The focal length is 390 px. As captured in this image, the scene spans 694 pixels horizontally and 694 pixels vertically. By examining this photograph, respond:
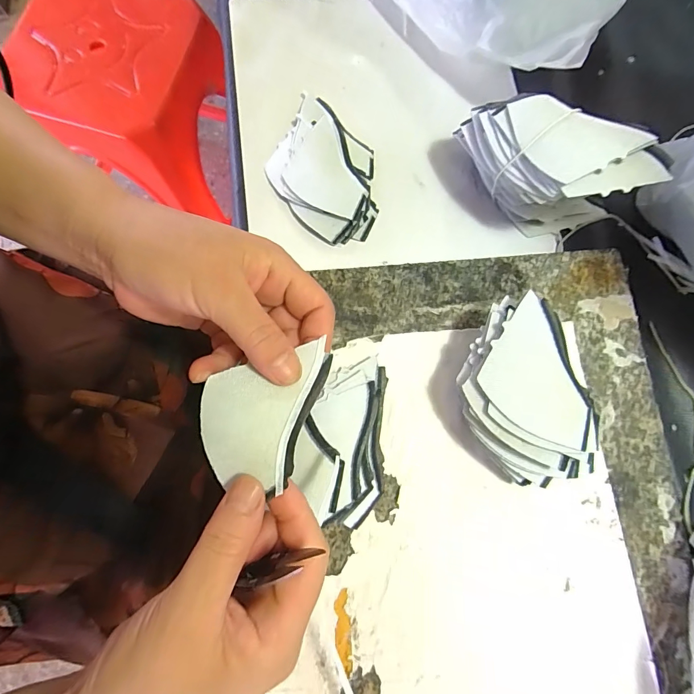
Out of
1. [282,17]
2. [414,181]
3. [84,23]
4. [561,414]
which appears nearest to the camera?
[561,414]

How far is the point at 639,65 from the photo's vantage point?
0.390 m

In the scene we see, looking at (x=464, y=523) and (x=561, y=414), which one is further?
(x=464, y=523)

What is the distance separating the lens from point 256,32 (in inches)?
14.75

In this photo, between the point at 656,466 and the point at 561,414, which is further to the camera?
the point at 656,466

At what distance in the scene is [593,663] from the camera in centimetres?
24.9

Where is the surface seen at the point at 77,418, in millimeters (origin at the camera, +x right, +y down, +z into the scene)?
(-204, 54, 296)

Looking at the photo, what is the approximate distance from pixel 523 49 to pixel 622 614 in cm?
41.1

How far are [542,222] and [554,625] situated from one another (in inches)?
11.67

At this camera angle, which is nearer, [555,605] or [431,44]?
[555,605]

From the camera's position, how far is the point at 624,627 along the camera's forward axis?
0.828 ft

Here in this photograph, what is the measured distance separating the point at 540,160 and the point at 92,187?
276 millimetres

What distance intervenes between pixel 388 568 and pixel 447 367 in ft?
0.463

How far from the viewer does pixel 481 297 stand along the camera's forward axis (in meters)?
0.294

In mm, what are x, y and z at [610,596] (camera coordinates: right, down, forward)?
(172, 163, 256)

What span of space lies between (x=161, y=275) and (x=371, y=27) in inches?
14.14

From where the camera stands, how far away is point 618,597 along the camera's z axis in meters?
0.256

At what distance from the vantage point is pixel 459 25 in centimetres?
33.4

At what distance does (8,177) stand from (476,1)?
354 mm

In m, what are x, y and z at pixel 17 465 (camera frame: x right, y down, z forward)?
(-0.228, 0.082, 0.271)

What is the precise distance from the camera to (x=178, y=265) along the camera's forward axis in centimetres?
18.8

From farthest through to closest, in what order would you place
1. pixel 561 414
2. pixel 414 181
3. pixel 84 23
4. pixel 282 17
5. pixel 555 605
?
pixel 84 23 > pixel 282 17 > pixel 414 181 > pixel 555 605 > pixel 561 414

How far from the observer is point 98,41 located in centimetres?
65.8
